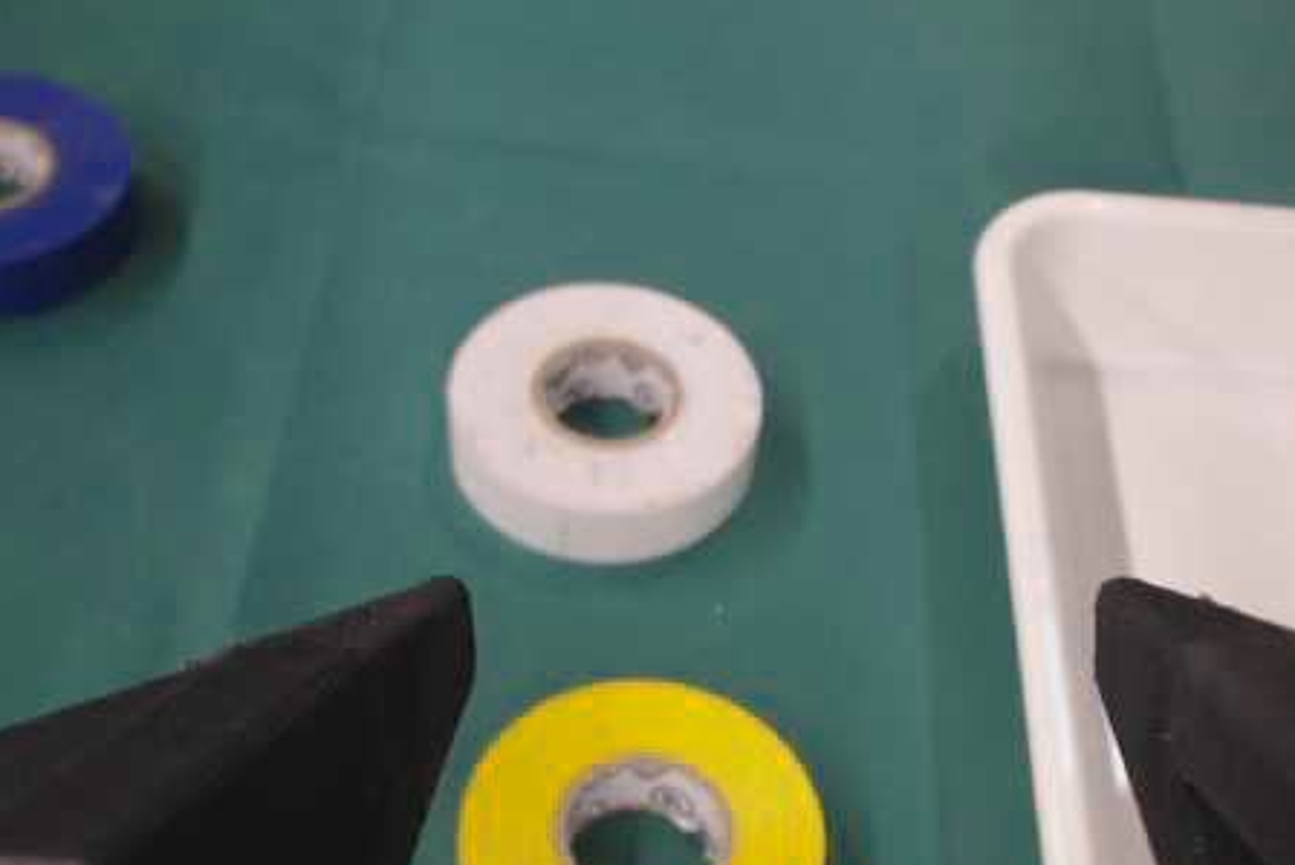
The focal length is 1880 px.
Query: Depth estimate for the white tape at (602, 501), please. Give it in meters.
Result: 0.420 m or so.
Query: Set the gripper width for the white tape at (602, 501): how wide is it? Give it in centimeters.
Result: It measures about 7.2 cm.
